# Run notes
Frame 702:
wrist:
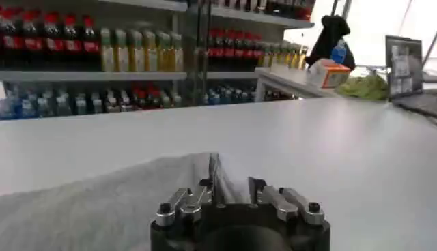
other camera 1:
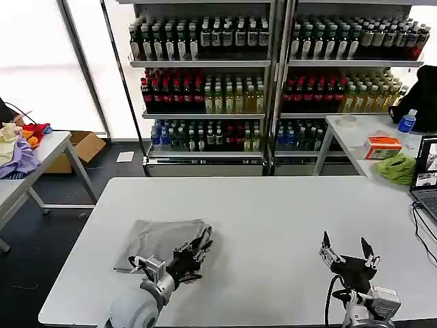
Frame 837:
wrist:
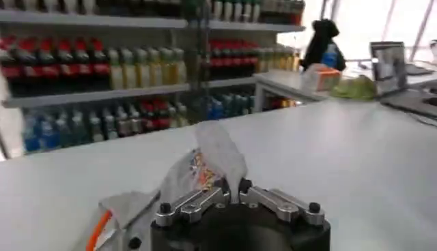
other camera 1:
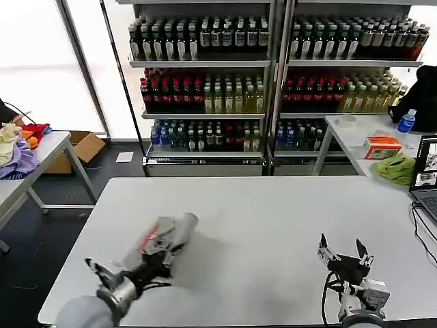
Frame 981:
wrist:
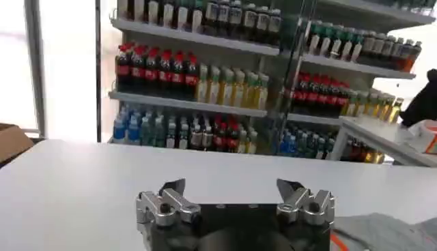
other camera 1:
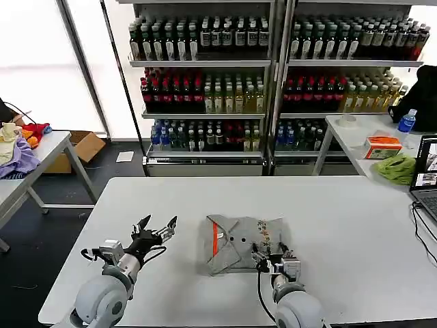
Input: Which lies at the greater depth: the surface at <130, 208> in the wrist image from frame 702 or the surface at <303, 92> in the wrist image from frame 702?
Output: The surface at <303, 92> in the wrist image from frame 702, by depth.
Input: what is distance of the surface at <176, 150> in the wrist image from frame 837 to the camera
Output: I'd say 0.52 meters.
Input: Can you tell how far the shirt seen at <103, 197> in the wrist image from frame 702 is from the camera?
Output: 0.25 meters.
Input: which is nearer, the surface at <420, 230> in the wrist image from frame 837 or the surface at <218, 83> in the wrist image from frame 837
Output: Pretty sure it's the surface at <420, 230> in the wrist image from frame 837.
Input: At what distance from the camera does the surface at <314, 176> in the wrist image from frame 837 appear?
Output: Close to 0.44 meters.
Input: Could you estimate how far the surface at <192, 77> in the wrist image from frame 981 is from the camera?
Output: It's roughly 1.24 meters from the lens.
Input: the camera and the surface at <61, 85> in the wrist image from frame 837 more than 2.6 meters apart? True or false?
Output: false
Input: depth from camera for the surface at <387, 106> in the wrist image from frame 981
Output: 1.50 meters.
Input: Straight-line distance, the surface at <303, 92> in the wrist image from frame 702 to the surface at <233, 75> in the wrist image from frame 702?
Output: approx 0.54 meters
